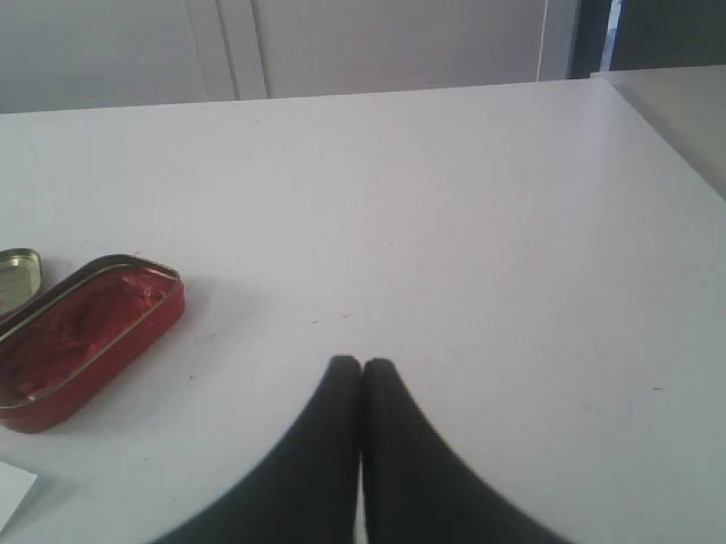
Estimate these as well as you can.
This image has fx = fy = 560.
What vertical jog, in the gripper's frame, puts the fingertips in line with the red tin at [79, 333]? Down: 10.7 centimetres.
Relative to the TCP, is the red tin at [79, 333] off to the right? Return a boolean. False
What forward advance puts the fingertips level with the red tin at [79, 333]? 22.4 centimetres.
